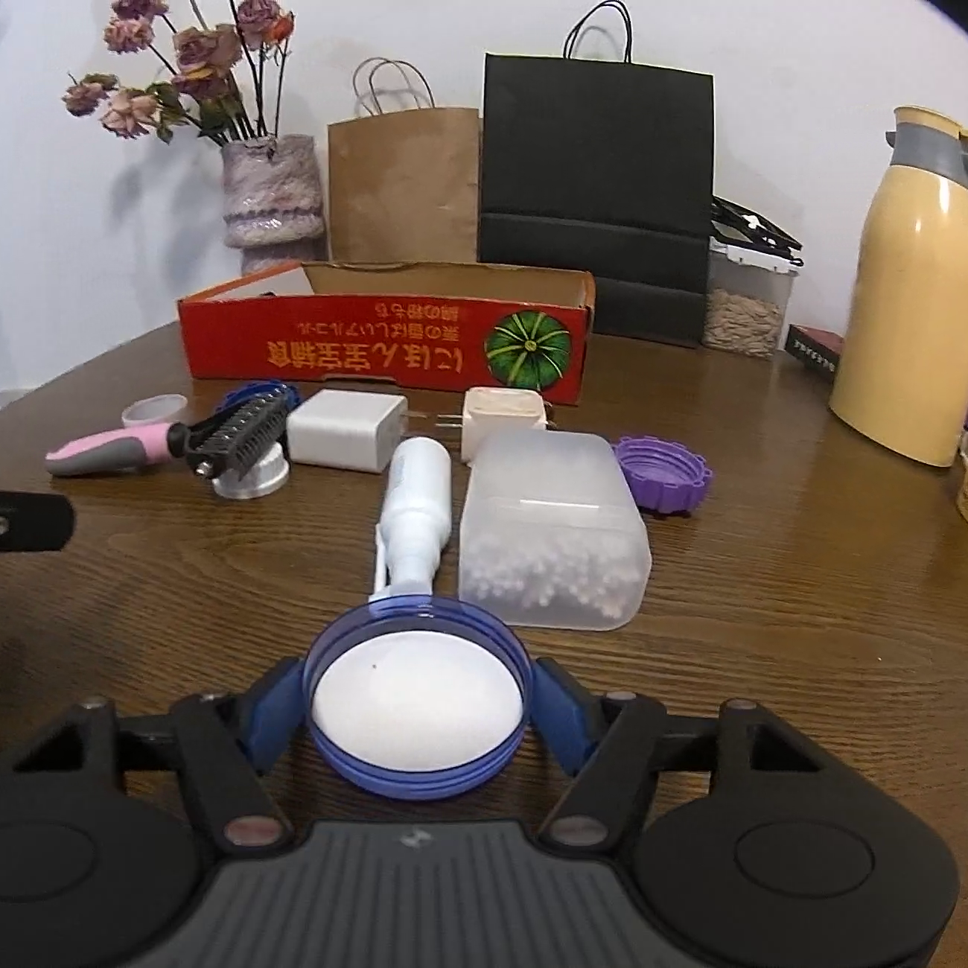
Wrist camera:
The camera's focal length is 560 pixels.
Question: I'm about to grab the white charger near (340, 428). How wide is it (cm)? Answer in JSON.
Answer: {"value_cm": 6.4}

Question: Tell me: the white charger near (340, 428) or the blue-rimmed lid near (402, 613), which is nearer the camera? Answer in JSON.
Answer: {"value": "blue-rimmed lid"}

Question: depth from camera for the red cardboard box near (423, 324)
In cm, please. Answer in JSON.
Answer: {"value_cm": 35.9}

